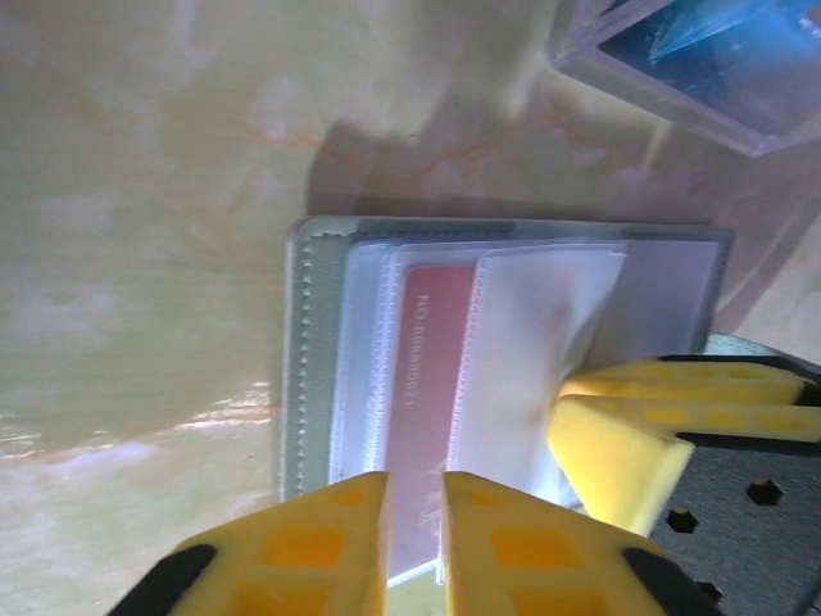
to point at the card holder seen at (314, 372) how must the gripper move in left right and up down
I need it in metres. Answer in JSON. Positive means right and up. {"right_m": -0.023, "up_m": 0.005}
How far would the fingers have to move in a straight line to touch the red card seen at (430, 386)? I need it in metres. Answer in JSON. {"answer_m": 0.029}
